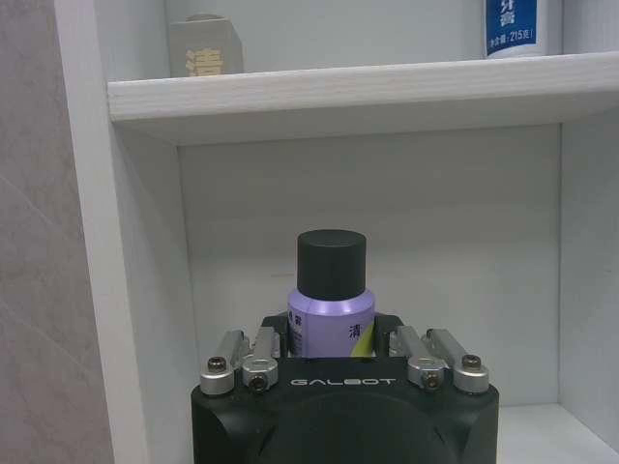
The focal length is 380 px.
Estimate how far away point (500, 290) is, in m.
0.258
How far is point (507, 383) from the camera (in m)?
0.267
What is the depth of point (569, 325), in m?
0.247
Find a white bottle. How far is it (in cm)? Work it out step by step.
Location: (516, 23)
Endpoints: (485, 29), (547, 29)
Size in pixels = 547 - 485 = 62 px
Real size ~ 3.3 cm
Distance from the camera = focal length * real size / size in pixels = 380 * 3.3 / 62 = 20.2 cm
